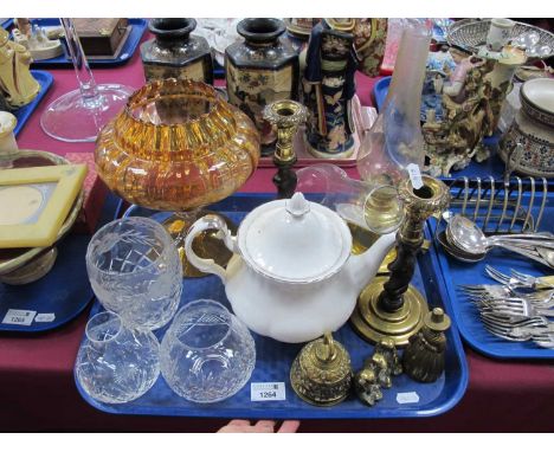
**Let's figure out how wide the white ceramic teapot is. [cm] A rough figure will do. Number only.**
22

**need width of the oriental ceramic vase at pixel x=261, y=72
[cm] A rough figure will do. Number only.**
10

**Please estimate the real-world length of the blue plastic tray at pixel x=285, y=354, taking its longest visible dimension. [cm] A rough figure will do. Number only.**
47

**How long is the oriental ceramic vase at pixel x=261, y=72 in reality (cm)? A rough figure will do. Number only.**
19

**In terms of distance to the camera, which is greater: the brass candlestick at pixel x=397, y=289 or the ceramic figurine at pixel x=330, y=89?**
ceramic figurine

